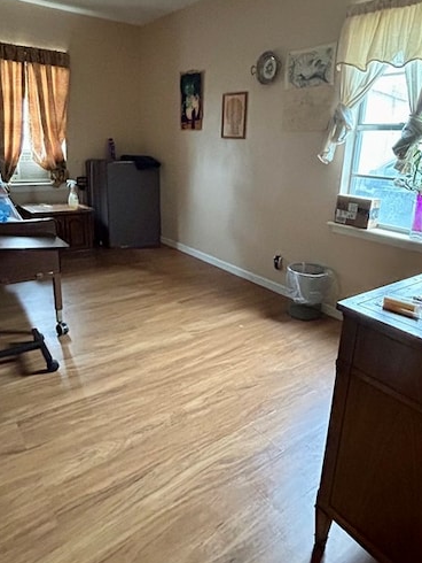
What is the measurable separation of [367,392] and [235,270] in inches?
111

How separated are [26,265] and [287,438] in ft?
5.33

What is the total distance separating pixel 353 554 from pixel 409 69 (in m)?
2.37

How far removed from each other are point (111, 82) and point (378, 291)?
4.41 meters

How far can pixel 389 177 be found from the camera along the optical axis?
8.36 ft

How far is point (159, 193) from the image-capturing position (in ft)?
15.3

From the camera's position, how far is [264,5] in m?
2.99

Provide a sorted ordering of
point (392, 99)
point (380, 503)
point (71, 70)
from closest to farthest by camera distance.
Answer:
point (380, 503), point (392, 99), point (71, 70)

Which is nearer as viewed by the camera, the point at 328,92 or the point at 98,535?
the point at 98,535

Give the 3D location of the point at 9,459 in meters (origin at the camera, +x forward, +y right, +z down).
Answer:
(1.69, -0.80, 0.69)

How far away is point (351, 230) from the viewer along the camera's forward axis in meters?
2.75

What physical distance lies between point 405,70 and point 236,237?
2001 millimetres

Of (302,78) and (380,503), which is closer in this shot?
(380,503)

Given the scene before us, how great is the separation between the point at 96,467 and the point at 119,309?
150 centimetres

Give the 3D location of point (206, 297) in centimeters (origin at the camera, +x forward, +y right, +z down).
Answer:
(333, -3, 10)

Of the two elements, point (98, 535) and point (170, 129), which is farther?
point (170, 129)

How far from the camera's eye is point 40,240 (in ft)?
7.94

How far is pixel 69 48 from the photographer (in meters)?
4.13

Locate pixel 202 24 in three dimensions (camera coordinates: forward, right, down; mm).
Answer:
(3604, -82, -2507)

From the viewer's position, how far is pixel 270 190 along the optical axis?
11.0 feet

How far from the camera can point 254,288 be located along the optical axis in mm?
3557

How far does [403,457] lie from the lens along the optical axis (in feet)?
3.48

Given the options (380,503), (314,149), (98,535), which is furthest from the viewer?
(314,149)
